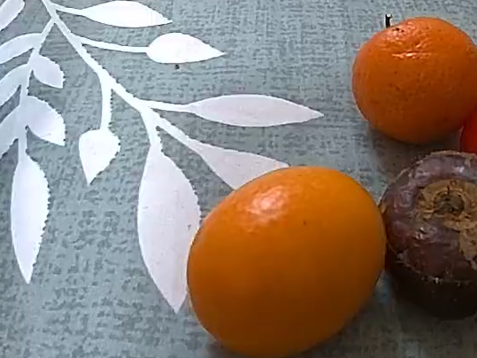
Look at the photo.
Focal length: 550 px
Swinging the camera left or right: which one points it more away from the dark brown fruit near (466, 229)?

left

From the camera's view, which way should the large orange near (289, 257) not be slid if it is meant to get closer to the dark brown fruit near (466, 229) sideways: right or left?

left

